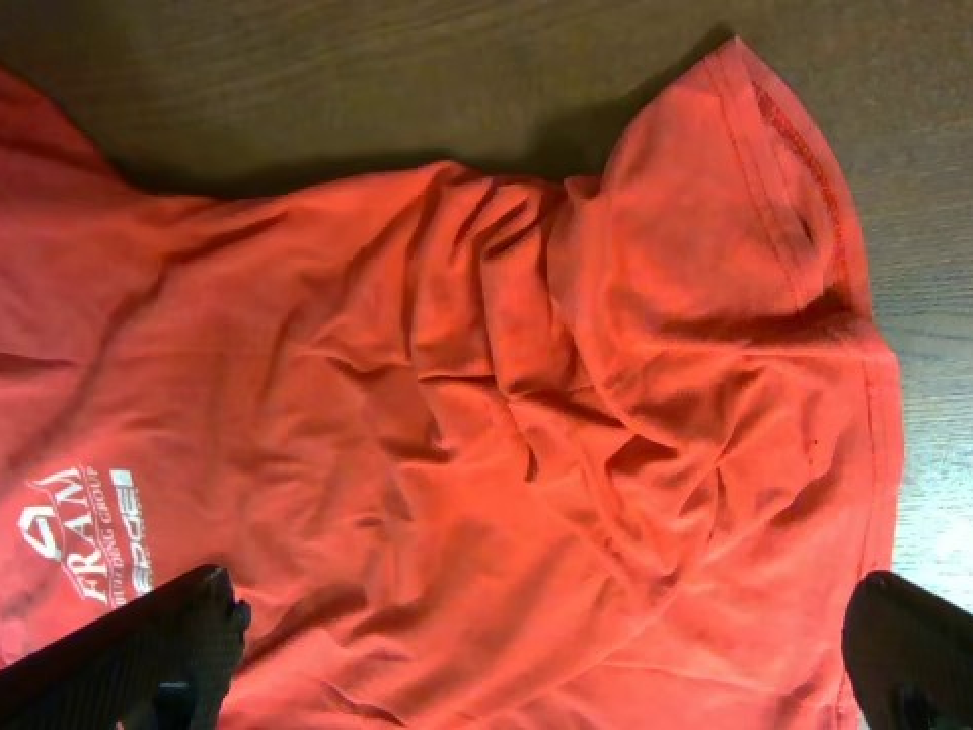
Query: Distance the end effector must still advance to draw even with the sleeve at (771, 185) (mm)?
Result: 208
Query: How far up or down in the gripper frame must the TCP shift to be aligned with the sleeve at (771, 185) (mm)?
Result: up 25
Query: left or right to line up w/ the sleeve at (771, 185)?
Result: right
